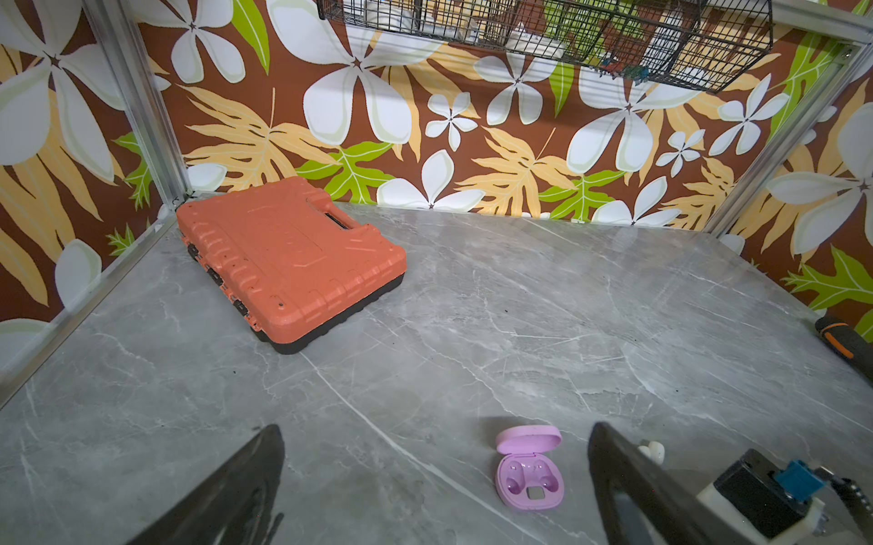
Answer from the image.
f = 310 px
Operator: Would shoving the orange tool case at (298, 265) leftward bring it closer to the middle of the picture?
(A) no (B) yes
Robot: (A) no
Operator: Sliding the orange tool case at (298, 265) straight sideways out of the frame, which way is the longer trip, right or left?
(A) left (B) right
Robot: (B) right
